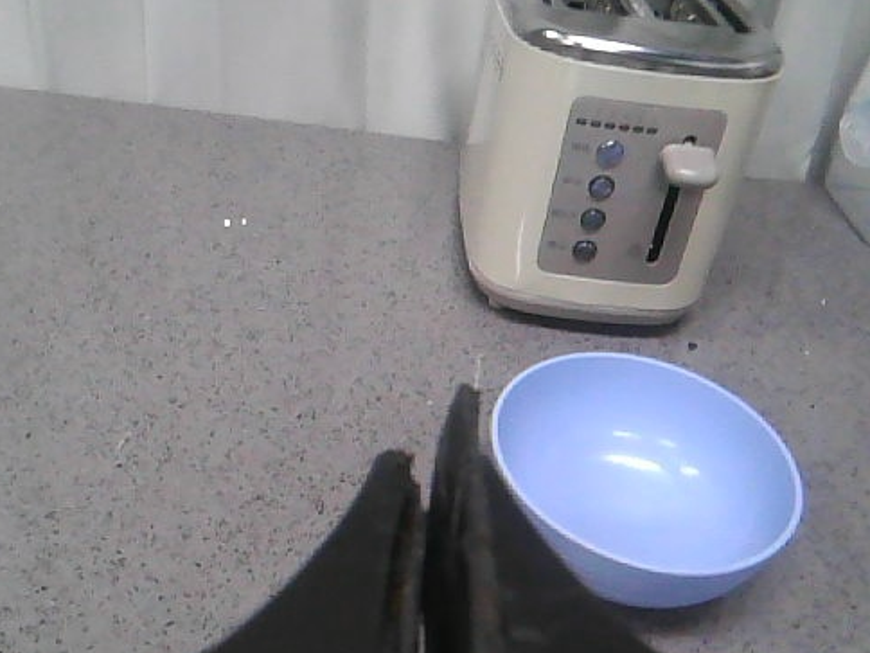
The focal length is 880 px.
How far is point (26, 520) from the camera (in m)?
0.38
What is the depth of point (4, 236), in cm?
55.7
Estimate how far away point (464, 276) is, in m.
0.58
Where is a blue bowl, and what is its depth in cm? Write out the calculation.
Location: (653, 481)
Opposite edges: (549, 360), (743, 580)
Apparent span = sqrt((743 - 549)^2 + (580 - 360)^2) = 293 px
Actual span ≈ 13.4 cm
Distance = focal length * actual span / apparent span = 880 * 13.4 / 293 = 40.2 cm
